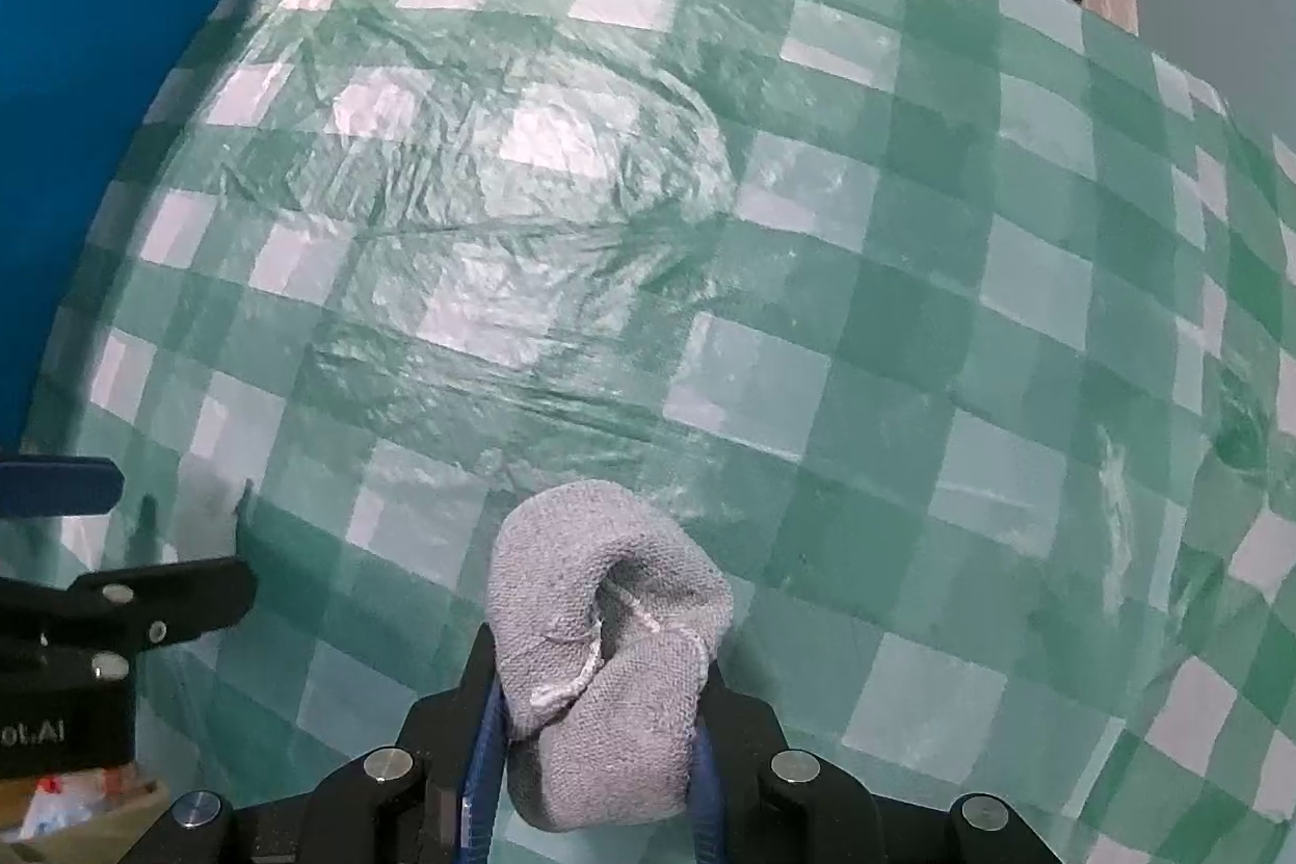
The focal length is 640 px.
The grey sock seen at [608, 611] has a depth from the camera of 10.5 cm.
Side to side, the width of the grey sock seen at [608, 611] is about 3.8 cm.
